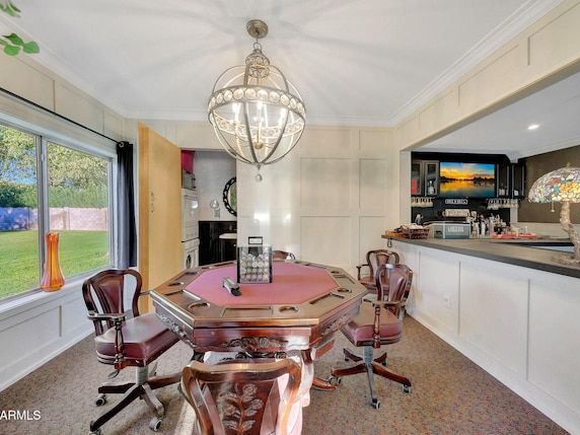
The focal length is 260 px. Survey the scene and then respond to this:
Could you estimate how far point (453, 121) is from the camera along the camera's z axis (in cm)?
263

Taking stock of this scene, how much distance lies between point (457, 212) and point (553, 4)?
3.89 m

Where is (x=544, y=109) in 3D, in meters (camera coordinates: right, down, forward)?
(2.94, -1.25, 3.02)

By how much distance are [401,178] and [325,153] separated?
45.7 inches

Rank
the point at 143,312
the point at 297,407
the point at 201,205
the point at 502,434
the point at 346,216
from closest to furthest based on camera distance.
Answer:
the point at 297,407 → the point at 502,434 → the point at 143,312 → the point at 346,216 → the point at 201,205

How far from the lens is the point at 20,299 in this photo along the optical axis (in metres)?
2.27

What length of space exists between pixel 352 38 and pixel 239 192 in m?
2.33

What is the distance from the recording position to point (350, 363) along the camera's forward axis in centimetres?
236

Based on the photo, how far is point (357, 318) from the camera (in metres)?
2.01

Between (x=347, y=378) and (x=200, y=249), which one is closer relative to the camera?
(x=347, y=378)

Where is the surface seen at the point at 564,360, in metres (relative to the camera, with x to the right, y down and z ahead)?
(1.77, 0.92, 1.68)

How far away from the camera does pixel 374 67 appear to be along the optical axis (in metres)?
2.51

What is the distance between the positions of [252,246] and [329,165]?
2.32 metres

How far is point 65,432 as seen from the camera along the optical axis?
5.39ft

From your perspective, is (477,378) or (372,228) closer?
(477,378)

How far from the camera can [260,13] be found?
1.87 m

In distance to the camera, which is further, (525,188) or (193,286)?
(525,188)

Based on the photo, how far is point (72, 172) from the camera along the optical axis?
2.90 metres

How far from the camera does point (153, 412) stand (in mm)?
1749

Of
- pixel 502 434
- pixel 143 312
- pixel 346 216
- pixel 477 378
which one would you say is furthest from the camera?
pixel 346 216

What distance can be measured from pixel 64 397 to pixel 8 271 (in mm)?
1192

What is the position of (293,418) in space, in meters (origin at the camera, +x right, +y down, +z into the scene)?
(0.02, 0.87, 1.14)

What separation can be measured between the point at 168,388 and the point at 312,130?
3.38m
